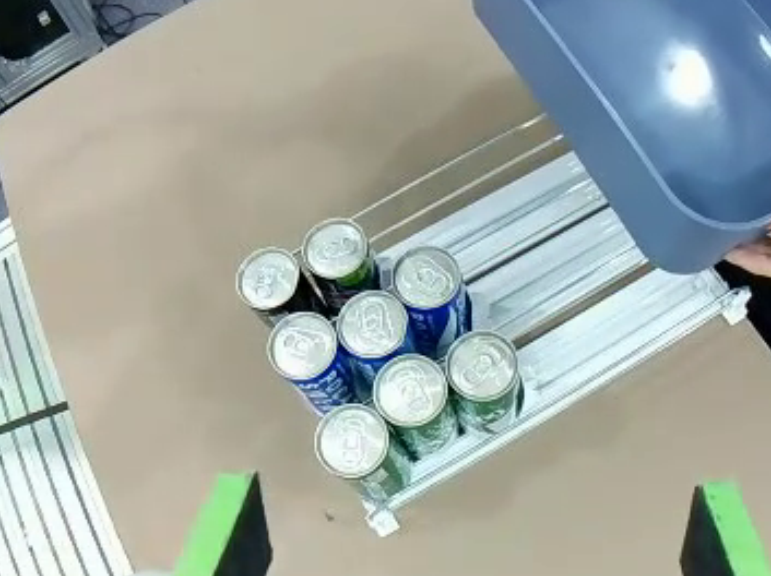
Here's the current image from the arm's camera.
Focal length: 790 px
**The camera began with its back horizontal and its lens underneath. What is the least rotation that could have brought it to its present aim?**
24°

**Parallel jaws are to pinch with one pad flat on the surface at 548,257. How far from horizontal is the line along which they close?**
90°

